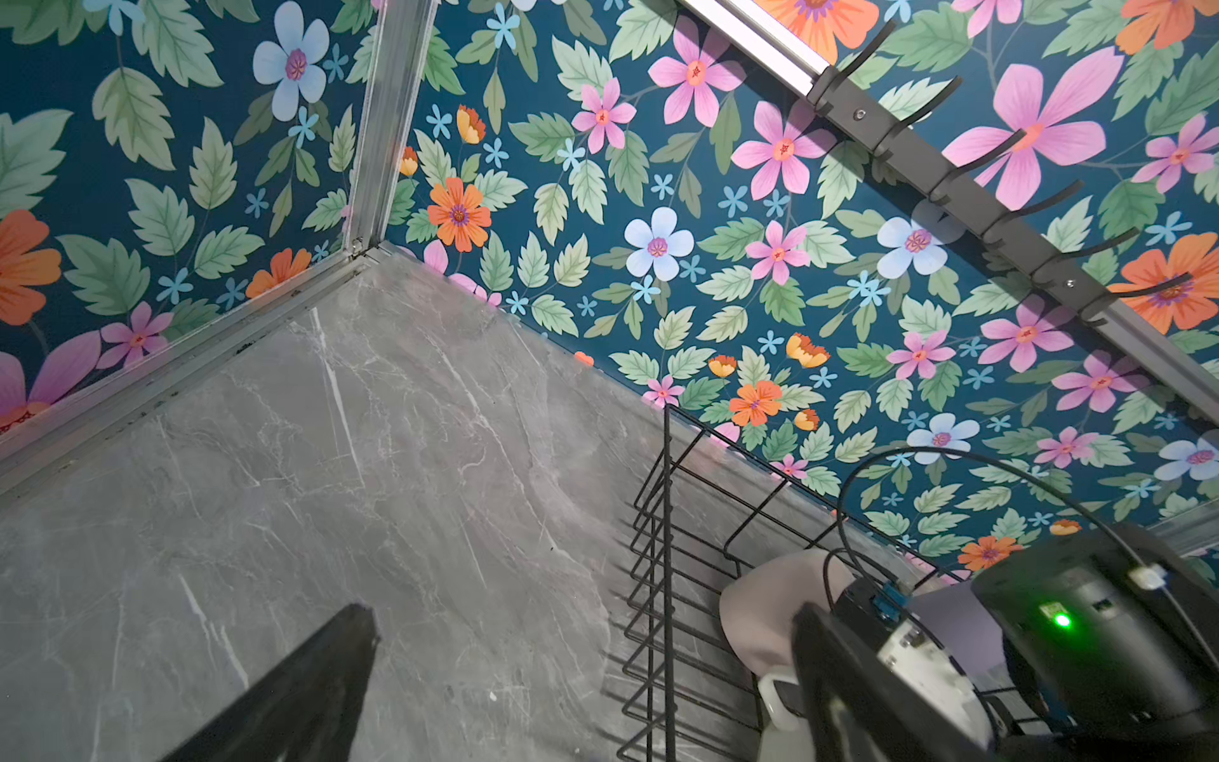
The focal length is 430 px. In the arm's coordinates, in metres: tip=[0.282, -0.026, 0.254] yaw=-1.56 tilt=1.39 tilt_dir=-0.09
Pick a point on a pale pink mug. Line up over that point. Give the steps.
Pale pink mug: pixel (766, 607)
Going straight down, the gripper lands: below the picture
Offset right in the picture ≈ 0.269 m
Offset up in the picture ≈ 0.131 m
Picture right, in the arm's axes = (cos(yaw), sin(yaw)) = (cos(-1.56), sin(-1.56)) = (0.011, -1.000)
Picture up, in the arm's axes = (-sin(yaw), cos(yaw)) = (1.000, 0.011)
Move = offset right × picture right + offset up × picture up = 0.269 × (0.011, -1.000) + 0.131 × (1.000, 0.011) = (0.134, -0.268) m
New position = tip + move = (0.282, -0.026) + (0.134, -0.268) = (0.416, -0.294) m
Length of the move = √(0.134² + (-0.268)²) = 0.300 m
Already lined up (within 0.02 m)? 0.300 ≥ 0.02, so no
